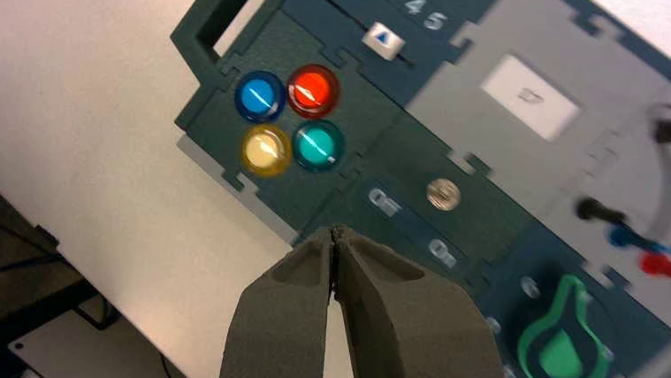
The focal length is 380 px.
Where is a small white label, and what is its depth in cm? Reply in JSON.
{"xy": [519, 88], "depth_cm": 20.9}
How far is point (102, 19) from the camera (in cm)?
34.0
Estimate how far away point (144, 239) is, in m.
0.347
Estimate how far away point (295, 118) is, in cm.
22.9
